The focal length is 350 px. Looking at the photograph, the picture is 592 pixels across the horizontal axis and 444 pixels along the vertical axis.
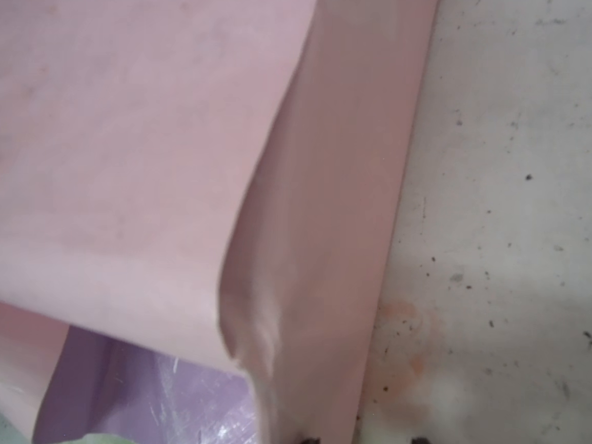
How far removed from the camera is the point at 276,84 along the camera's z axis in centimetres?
6.7

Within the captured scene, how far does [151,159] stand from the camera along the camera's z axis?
0.074 m

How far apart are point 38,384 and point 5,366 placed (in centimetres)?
1.1

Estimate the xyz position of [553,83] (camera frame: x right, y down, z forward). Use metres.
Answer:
(0.095, -0.048, 0.116)

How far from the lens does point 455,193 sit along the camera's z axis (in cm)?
12.3

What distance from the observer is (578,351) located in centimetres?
8.9

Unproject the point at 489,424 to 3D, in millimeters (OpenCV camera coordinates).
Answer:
(62, 61, 96)

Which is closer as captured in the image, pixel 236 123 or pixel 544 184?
pixel 236 123

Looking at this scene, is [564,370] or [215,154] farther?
[564,370]

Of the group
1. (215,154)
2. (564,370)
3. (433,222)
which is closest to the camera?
(215,154)

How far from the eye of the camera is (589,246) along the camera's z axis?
96 mm

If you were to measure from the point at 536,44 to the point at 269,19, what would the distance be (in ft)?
0.367

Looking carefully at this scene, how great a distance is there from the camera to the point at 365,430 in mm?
115

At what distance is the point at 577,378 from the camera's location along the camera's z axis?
8.7cm

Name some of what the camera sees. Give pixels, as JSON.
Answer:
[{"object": "pink side wall", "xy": [333, 255]}]

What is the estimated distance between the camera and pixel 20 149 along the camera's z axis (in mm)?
96

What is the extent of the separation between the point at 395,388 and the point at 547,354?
0.052 meters

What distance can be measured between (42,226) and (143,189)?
0.025m
